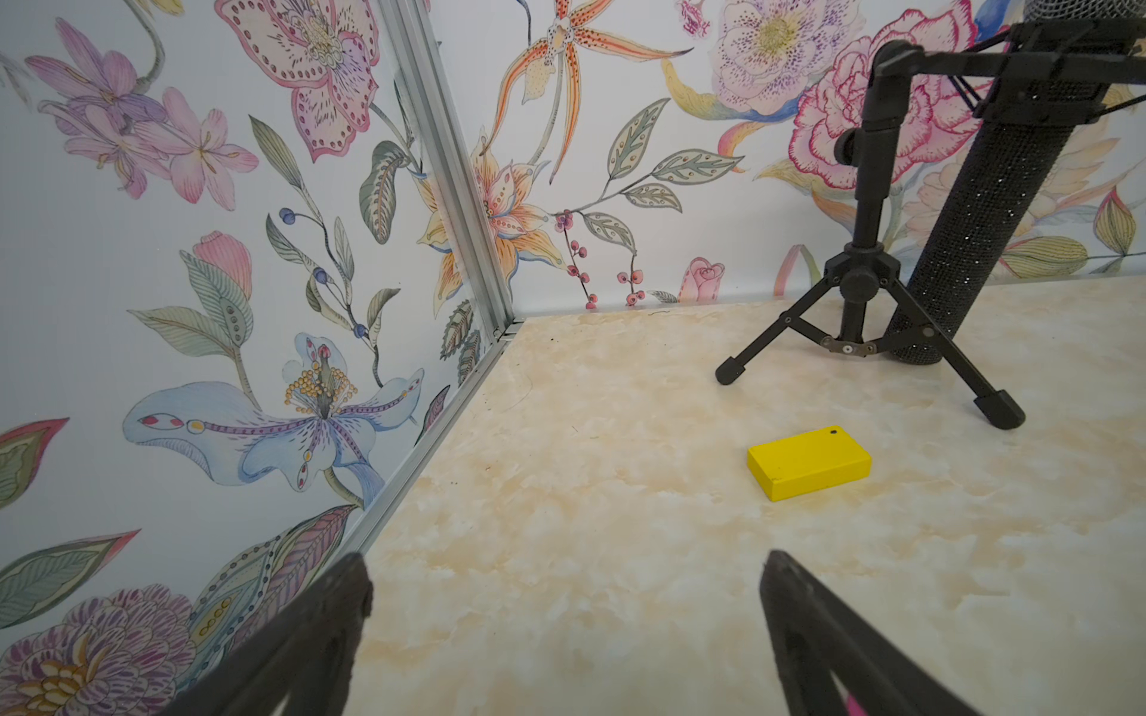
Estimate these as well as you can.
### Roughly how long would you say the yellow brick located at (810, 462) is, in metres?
0.066

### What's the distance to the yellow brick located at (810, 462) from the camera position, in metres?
0.240

